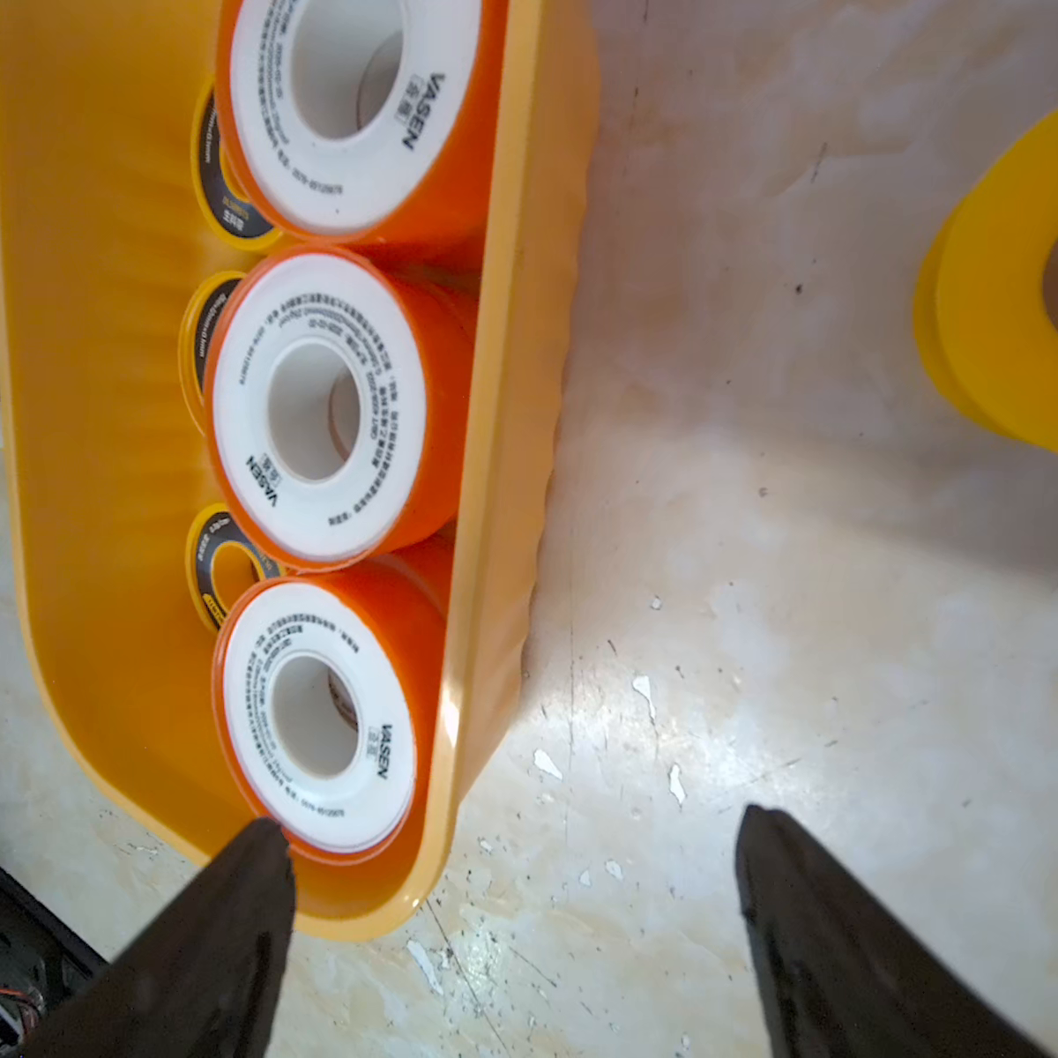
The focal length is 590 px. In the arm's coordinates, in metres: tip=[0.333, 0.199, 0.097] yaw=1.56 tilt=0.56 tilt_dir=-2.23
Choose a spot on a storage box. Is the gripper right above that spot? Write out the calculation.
Storage box: pixel (76, 368)
Spot straight below the gripper: (654, 666)
Offset right in the image ≈ -0.175 m
Offset up in the image ≈ 0.079 m
Image right, in the arm's axes = (cos(yaw), sin(yaw)) = (cos(1.56), sin(1.56)) = (0.011, 1.000)
Image up, in the arm's axes = (-sin(yaw), cos(yaw)) = (-1.000, 0.011)
Move = offset right · image right + offset up · image up = -0.175 · (0.011, 1.000) + 0.079 · (-1.000, 0.011) = (-0.081, -0.174) m
Target = tip + move = (0.333, 0.199) + (-0.081, -0.174) = (0.252, 0.025) m
Length of the move = √((-0.081)² + (-0.174)²) = 0.192 m
Lined up (within 0.02 m)? 0.192 ≥ 0.02, so no
